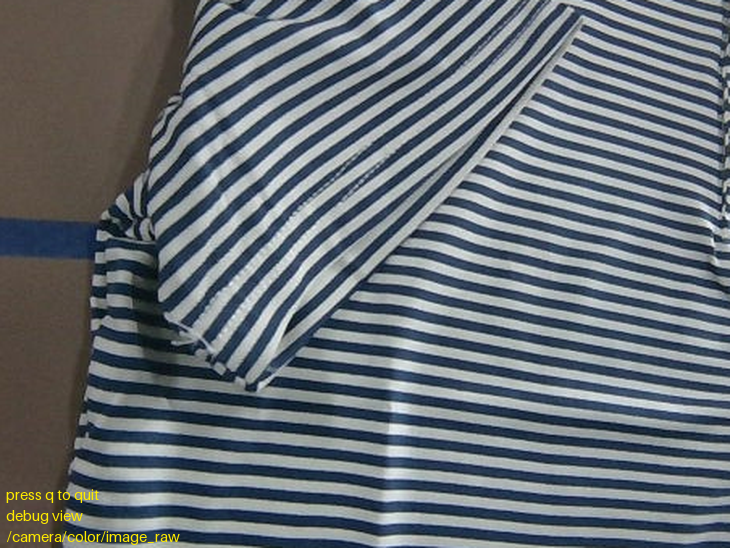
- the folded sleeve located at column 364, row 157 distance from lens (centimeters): 22.9
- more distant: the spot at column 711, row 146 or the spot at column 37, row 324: spot at column 711, row 146
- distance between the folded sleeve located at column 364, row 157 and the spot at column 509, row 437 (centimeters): 9.9
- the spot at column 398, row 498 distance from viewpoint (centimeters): 22.5
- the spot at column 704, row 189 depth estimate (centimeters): 27.2
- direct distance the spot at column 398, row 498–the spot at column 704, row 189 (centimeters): 15.9
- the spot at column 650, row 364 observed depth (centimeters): 25.6
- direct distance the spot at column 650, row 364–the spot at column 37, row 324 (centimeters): 19.2
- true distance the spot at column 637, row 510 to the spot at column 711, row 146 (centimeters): 13.6
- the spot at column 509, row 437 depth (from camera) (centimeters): 23.8
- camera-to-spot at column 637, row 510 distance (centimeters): 24.6
